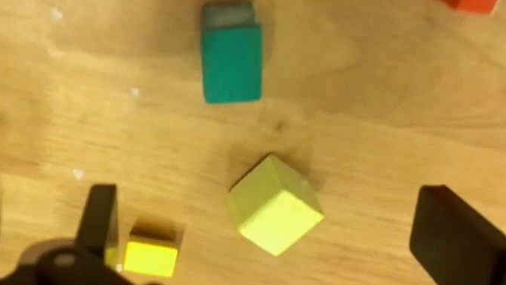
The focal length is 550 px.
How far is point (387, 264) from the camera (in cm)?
32.7
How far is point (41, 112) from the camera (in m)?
0.28
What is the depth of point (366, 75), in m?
0.26
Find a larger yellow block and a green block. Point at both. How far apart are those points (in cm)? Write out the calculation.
Larger yellow block: pixel (271, 199), depth ≈ 26.4 cm
Green block: pixel (232, 37), depth ≈ 22.0 cm
Gap in the image plane ≈ 7.2 cm
Depth gap = 26.4 - 22.0 = 4.4 cm
Straight-line distance = √(gap in the image plane² + depth gap²) = √(7.2² + 4.4²) = 8.4 cm
